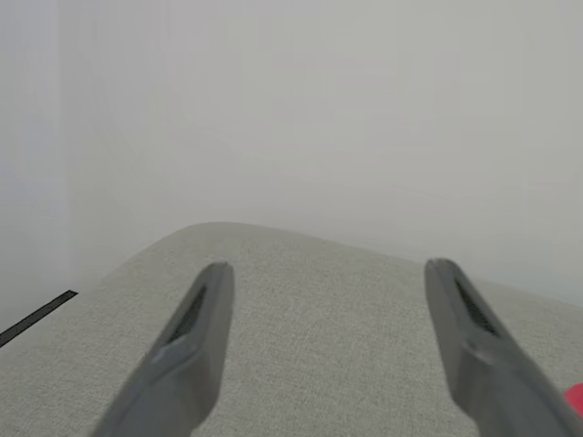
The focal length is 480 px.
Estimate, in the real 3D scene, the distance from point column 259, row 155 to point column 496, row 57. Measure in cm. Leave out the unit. 33.0
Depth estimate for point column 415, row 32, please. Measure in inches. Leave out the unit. 21.6
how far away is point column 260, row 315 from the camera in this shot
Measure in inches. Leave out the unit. 15.4
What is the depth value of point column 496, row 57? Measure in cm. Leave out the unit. 53.8
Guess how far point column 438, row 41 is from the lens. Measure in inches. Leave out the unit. 21.6
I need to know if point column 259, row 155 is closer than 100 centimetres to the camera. Yes.
